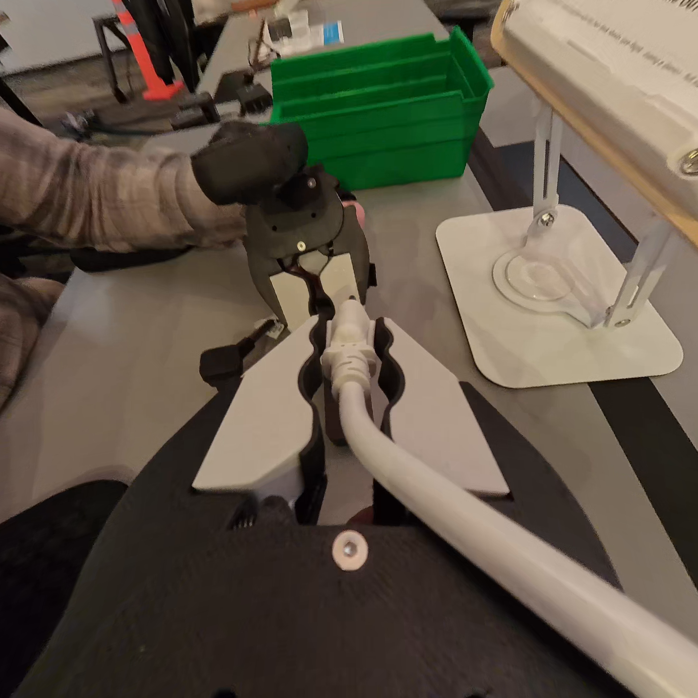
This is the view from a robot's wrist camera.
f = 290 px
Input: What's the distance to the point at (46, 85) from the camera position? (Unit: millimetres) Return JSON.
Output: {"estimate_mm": 3475}
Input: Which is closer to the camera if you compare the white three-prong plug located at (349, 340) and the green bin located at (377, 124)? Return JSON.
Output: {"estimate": "white three-prong plug"}
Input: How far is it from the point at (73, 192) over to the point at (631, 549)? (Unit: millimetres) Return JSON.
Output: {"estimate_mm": 593}
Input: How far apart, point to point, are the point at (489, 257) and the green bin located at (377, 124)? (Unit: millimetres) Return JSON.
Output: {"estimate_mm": 207}
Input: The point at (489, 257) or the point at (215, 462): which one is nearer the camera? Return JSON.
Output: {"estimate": "point at (215, 462)"}
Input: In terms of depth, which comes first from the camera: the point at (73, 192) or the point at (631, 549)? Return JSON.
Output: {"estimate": "point at (631, 549)"}
